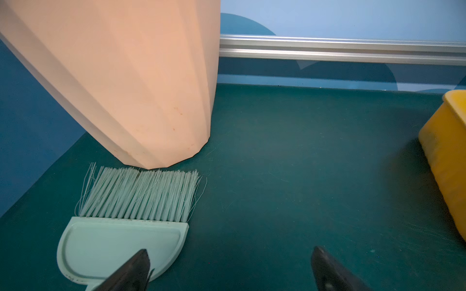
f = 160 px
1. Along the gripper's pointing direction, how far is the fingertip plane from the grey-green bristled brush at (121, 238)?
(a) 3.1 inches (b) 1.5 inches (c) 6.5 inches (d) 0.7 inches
(b) 1.5 inches
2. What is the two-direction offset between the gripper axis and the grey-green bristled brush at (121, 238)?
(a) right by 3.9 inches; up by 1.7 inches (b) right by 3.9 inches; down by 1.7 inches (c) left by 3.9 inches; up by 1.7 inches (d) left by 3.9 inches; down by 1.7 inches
(d) left by 3.9 inches; down by 1.7 inches
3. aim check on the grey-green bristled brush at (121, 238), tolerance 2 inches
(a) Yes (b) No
(b) No
